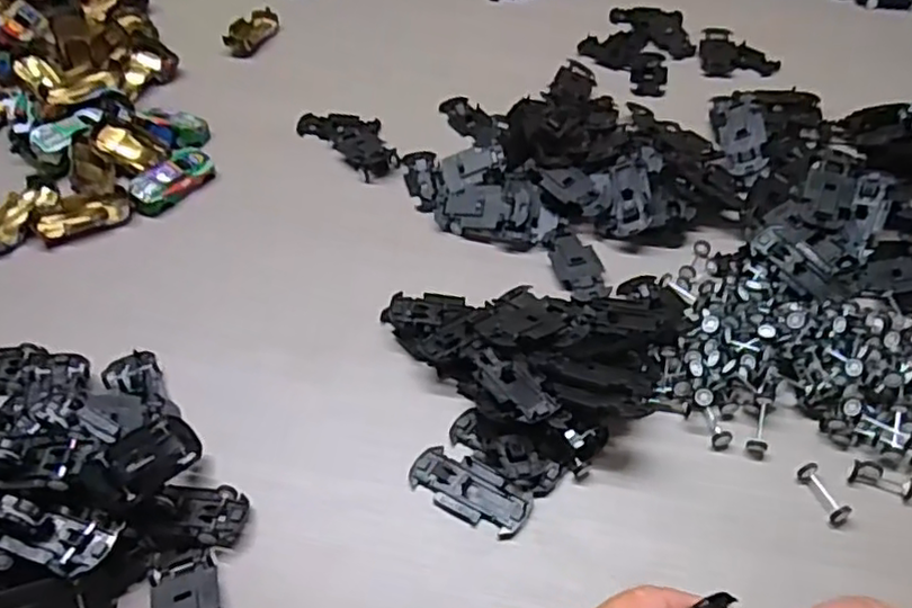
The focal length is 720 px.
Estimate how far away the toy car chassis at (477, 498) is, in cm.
36.7
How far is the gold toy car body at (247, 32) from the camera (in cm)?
64.3
